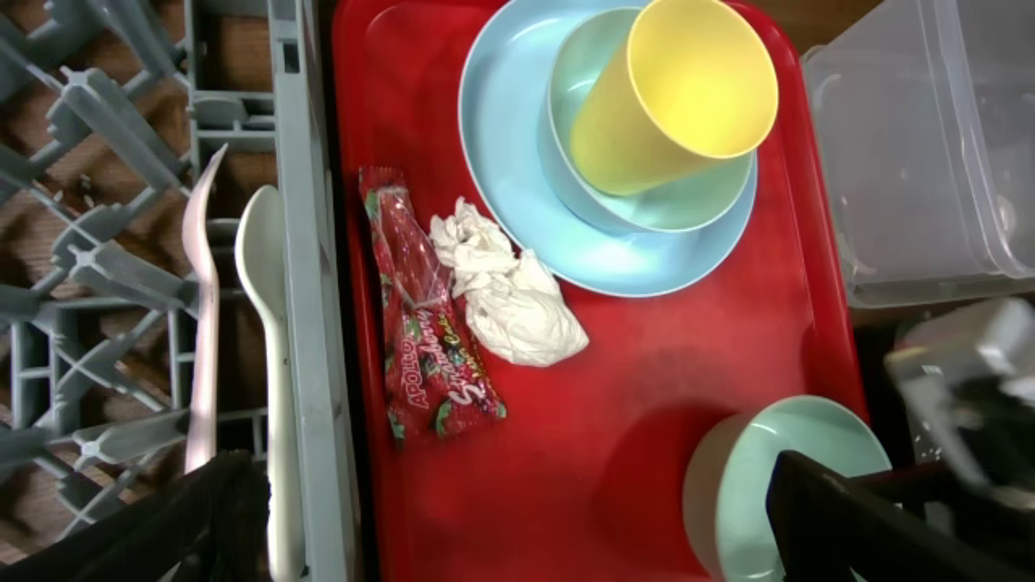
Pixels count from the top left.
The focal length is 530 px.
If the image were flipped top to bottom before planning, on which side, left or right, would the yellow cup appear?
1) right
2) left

1) right

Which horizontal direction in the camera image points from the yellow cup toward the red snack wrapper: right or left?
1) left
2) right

1) left

